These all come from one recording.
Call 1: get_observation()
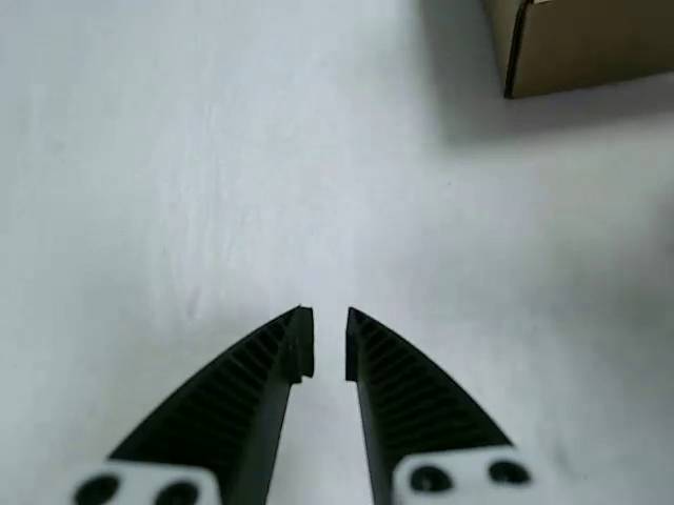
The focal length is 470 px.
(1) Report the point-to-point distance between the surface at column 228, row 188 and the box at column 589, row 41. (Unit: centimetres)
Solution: 15.4
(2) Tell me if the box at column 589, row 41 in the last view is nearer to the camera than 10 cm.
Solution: Nope.
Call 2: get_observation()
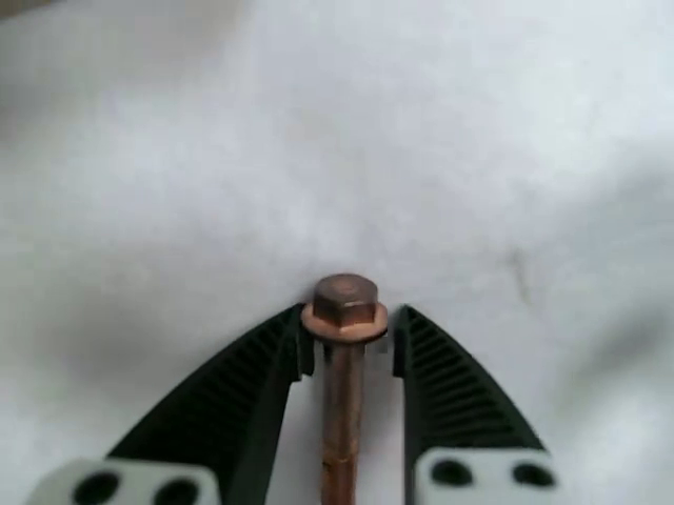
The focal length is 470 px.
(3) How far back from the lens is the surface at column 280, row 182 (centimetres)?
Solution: 12.5
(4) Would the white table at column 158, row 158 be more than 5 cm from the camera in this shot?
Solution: Yep.
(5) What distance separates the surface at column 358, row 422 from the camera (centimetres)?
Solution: 13.8
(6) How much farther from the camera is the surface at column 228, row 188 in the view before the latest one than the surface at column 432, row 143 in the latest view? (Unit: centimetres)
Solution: 9.1
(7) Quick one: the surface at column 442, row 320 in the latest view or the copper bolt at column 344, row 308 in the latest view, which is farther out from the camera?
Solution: surface at column 442, row 320 in the latest view
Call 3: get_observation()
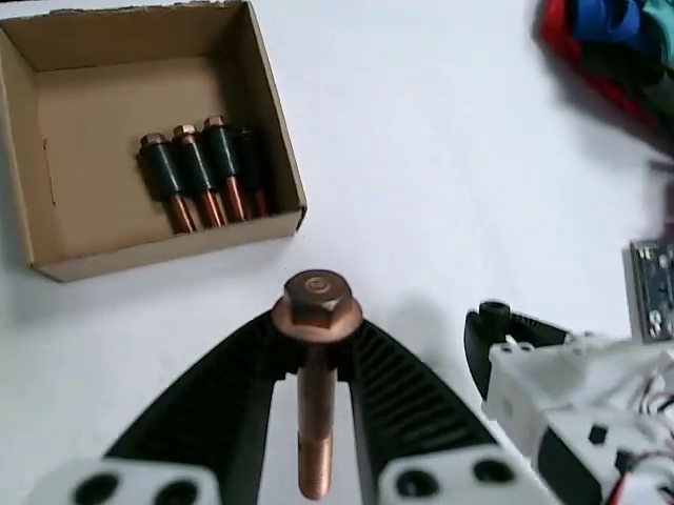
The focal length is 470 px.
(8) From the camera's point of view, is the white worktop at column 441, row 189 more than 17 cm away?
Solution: Yep.
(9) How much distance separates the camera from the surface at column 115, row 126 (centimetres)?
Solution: 33.1
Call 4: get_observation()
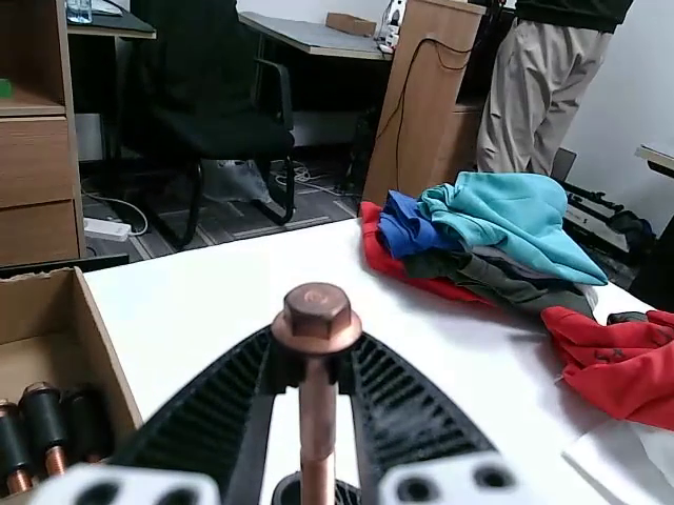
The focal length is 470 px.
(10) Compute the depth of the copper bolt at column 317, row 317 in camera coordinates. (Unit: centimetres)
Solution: 11.7
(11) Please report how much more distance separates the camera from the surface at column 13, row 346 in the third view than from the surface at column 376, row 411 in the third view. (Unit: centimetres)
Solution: 18.4
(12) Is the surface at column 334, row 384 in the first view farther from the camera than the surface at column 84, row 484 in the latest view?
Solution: Yep.
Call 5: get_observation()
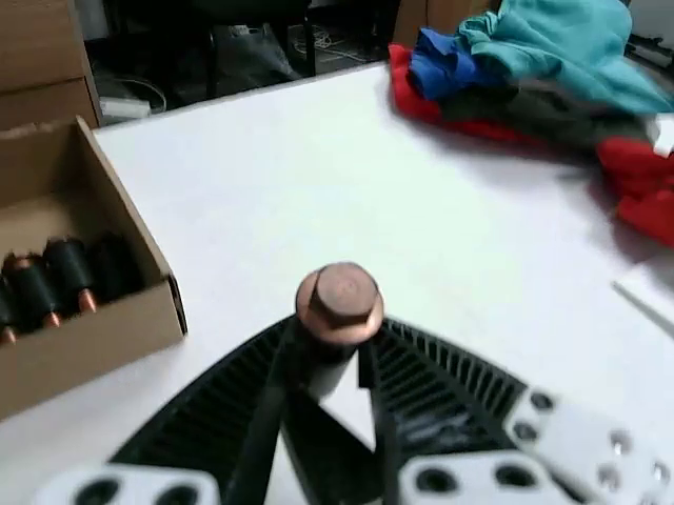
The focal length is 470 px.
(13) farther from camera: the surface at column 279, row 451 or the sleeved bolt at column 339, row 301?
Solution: surface at column 279, row 451
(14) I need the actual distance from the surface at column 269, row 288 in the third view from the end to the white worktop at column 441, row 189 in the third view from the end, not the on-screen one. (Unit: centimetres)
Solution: 15.3
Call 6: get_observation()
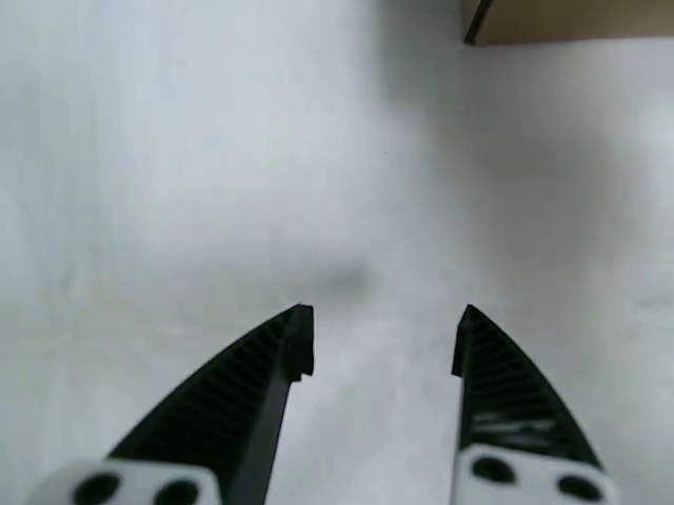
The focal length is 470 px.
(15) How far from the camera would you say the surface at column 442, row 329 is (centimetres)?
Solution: 15.7
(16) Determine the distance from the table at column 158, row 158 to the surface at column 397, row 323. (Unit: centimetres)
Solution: 10.0
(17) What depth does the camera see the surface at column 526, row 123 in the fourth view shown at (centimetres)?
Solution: 173.8
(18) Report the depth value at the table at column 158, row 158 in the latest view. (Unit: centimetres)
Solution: 16.5
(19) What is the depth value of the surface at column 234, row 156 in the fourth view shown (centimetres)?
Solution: 169.8
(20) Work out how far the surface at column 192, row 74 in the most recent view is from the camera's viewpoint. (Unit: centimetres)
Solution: 16.7
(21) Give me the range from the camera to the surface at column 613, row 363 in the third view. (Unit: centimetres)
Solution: 20.2
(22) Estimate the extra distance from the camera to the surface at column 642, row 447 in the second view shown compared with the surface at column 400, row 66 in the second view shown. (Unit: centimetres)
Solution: 3.5
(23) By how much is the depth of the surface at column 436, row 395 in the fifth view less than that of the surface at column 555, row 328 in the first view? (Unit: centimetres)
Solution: 6.7
